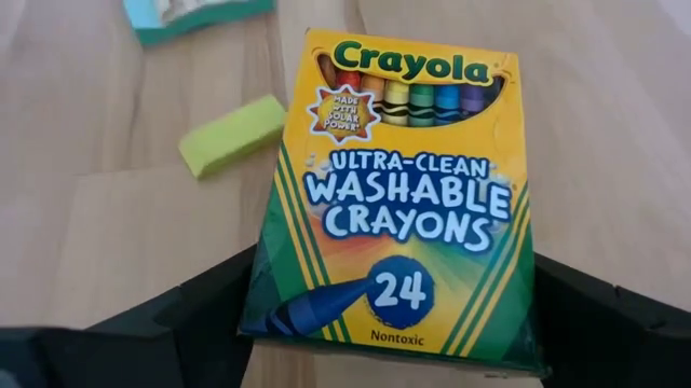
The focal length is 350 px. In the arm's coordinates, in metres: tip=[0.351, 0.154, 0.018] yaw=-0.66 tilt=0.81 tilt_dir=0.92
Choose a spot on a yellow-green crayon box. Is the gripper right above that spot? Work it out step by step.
Yellow-green crayon box: pixel (392, 274)
Spot straight below the gripper: (381, 254)
Gap right in the image ≈ 0.000 m
Gap up in the image ≈ -0.011 m
Image right, in the arm's axes = (cos(yaw), sin(yaw)) = (cos(-0.66), sin(-0.66)) = (0.790, -0.613)
Image up, in the arm's axes = (-sin(yaw), cos(yaw)) = (0.613, 0.790)
Move = gap right · image right + gap up · image up = 0.000 · (0.790, -0.613) + (-0.011) · (0.613, 0.790) = (-0.007, -0.009) m
New position = tip + move = (0.351, 0.154) + (-0.007, -0.009) = (0.344, 0.145) m
Distance to move = √((-0.007)² + (-0.009)²) = 0.011 m
Lined up (within 0.02 m)? 0.011 < 0.02, so yes
